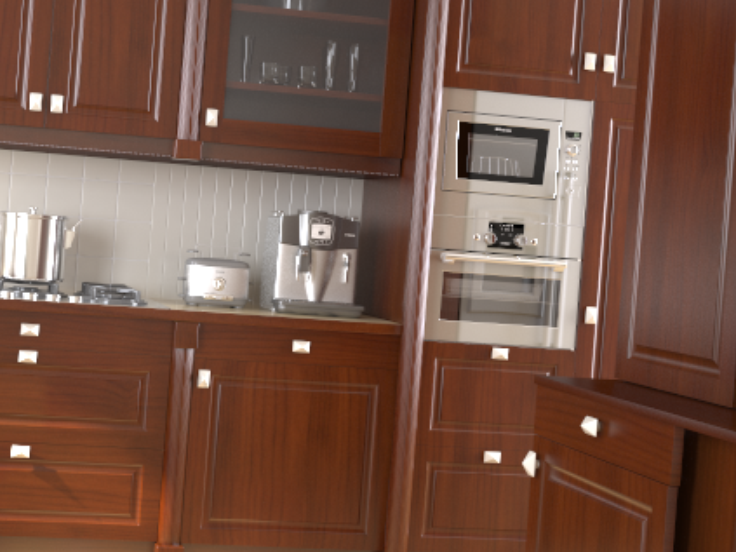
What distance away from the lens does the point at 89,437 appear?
439cm

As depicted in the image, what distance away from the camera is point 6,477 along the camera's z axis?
4330 millimetres

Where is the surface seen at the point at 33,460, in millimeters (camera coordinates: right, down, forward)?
(-956, 528, 4353)

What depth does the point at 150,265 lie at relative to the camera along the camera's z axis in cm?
499

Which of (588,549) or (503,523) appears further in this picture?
(503,523)

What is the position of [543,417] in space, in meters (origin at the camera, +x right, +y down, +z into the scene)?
(0.36, 0.29, 3.23)

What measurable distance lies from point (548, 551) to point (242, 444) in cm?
154

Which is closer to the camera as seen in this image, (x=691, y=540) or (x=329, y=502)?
(x=691, y=540)

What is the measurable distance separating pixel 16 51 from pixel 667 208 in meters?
2.12

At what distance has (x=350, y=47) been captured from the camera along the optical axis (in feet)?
15.3

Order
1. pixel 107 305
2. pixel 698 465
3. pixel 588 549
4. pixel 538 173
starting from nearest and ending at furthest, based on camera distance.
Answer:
pixel 698 465
pixel 588 549
pixel 107 305
pixel 538 173

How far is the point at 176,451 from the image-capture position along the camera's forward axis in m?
4.43

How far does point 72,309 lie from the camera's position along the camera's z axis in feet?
14.2

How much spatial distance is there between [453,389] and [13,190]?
5.03ft

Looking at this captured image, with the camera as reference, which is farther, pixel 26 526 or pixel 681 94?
pixel 26 526

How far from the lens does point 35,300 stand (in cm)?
430

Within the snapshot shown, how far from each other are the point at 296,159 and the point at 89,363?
0.88 m

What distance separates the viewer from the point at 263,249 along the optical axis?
16.7 feet

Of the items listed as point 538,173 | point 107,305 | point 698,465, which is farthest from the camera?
point 538,173

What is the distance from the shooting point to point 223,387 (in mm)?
4488

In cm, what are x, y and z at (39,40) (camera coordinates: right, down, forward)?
(-96, -69, 442)

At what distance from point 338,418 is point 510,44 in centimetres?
124

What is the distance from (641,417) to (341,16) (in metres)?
2.20
